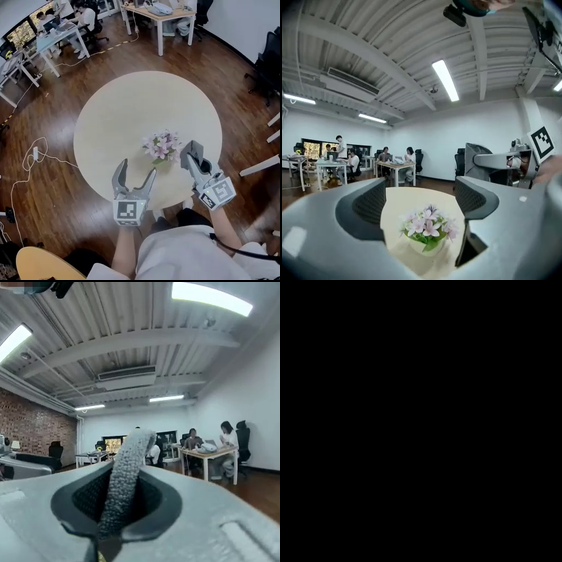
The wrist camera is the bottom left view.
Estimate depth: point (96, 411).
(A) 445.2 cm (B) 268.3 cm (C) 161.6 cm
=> A
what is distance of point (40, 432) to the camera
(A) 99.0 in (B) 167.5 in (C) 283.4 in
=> A
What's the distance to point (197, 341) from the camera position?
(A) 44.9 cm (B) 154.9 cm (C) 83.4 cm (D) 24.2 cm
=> B
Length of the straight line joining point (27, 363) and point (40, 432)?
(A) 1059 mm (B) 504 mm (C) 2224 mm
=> C
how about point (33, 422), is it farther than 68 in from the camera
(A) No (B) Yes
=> B
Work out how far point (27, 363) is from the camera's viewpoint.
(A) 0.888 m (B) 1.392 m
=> B
